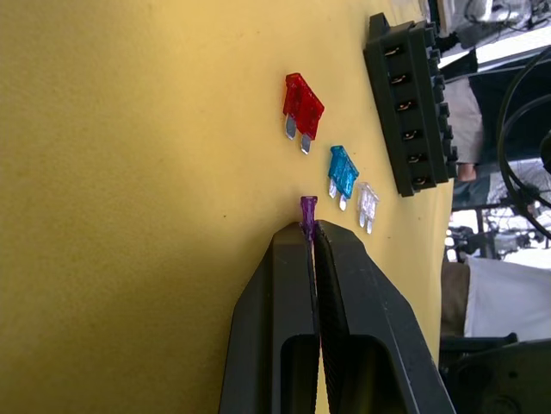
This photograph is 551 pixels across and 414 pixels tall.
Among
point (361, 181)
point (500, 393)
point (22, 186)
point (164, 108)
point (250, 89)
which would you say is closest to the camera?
point (22, 186)

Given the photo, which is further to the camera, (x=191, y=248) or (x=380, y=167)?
(x=380, y=167)

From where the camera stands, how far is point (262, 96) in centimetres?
9.6

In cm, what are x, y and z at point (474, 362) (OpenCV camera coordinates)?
(17.8, 14.4, 29.9)

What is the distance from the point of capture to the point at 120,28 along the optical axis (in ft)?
0.204

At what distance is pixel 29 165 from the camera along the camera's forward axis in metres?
0.049

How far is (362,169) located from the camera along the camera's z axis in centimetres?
15.8

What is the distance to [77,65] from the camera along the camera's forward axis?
5.6cm

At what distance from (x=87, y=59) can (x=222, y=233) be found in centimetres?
4.2

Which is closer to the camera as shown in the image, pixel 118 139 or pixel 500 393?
pixel 118 139

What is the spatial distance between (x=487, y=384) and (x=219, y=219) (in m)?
0.315

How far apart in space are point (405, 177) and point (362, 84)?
2.50 inches

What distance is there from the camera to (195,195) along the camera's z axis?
7.2 centimetres

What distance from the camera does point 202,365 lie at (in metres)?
0.068

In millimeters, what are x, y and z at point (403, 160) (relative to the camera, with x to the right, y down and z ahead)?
(74, -24, 197)

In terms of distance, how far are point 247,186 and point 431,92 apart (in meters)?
0.138

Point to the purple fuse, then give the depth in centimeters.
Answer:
(307,210), 9.7 centimeters

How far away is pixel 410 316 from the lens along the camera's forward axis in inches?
2.54
